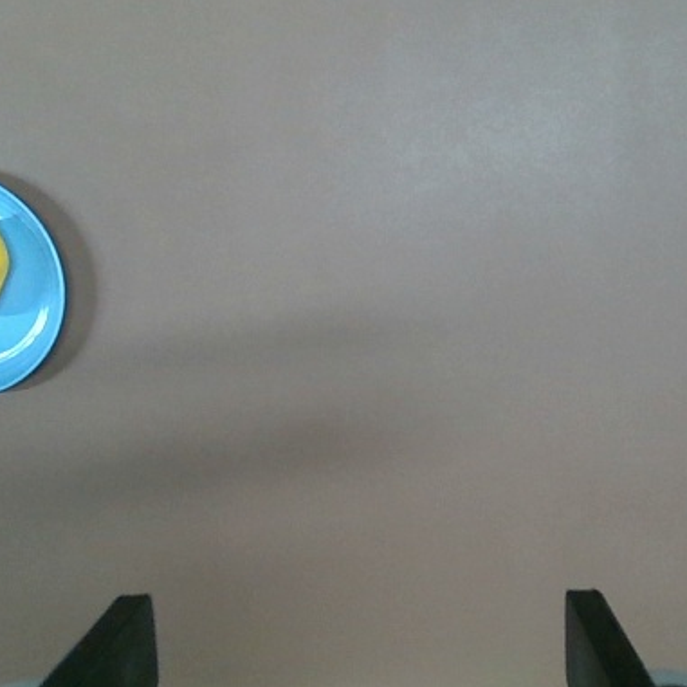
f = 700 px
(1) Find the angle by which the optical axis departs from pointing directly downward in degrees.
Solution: 11
